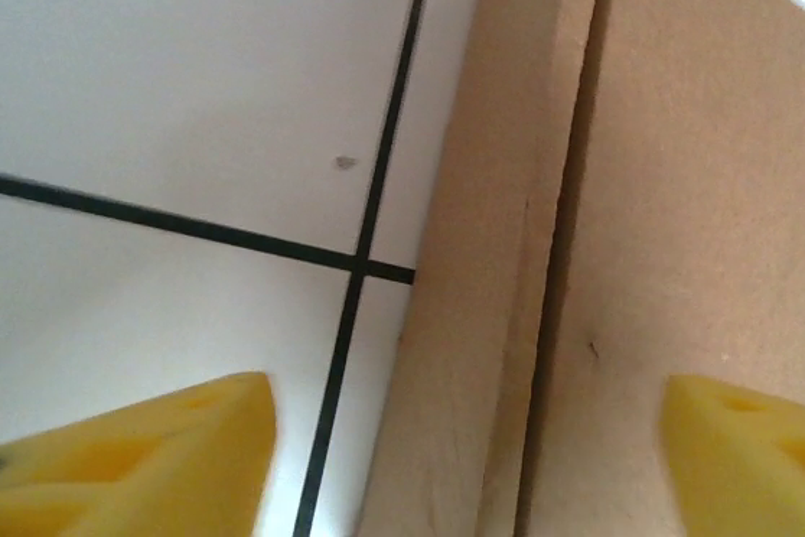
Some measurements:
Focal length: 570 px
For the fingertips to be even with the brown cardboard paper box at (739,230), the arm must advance 0.041 meters.
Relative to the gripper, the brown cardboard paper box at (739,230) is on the right.
